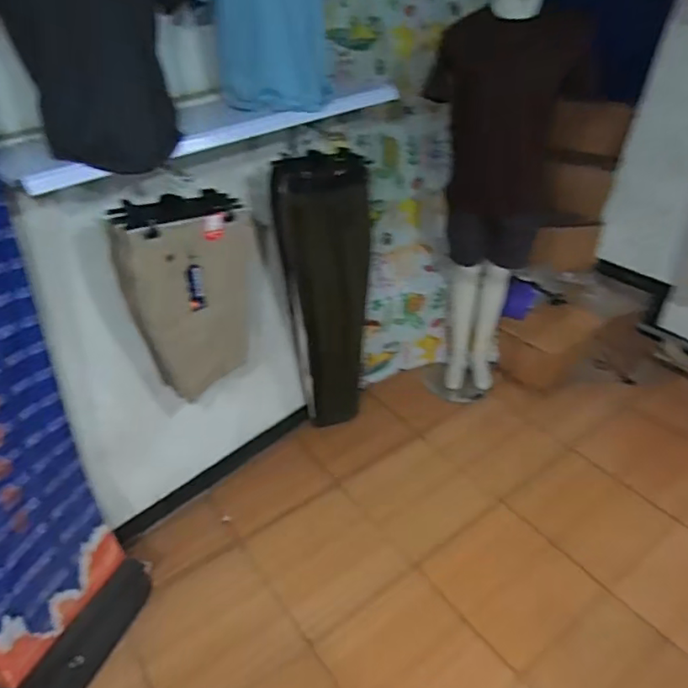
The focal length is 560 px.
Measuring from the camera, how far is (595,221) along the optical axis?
8.792 ft

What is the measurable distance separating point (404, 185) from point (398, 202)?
75mm

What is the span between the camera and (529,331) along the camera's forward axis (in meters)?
2.385

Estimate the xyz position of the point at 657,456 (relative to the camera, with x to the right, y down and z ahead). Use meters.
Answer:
(1.232, 0.440, 2.268)

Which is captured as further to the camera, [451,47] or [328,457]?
[328,457]

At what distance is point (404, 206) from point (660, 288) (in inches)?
46.49

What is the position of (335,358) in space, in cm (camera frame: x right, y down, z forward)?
(-3.2, 5.0, 197.2)

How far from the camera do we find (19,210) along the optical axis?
137.8 cm

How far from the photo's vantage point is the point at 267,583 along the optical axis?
68.07 inches

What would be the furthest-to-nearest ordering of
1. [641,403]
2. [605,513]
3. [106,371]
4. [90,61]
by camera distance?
[641,403], [605,513], [106,371], [90,61]

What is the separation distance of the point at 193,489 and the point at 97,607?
462 millimetres

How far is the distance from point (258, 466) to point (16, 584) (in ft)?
2.758

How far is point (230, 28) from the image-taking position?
1.509m

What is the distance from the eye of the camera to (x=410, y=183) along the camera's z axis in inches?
92.85

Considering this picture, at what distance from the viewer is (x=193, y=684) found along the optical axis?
152.2 cm

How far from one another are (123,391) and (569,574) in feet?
4.765

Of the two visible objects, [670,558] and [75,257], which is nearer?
[75,257]

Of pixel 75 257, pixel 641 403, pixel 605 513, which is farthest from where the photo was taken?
pixel 641 403

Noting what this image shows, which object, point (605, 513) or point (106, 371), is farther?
point (605, 513)

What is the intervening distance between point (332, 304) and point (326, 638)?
0.999 metres

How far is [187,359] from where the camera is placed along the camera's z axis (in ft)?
5.190

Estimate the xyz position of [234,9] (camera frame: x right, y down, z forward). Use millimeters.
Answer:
(-299, -911, 1474)

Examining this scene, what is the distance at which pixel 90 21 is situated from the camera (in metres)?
1.243
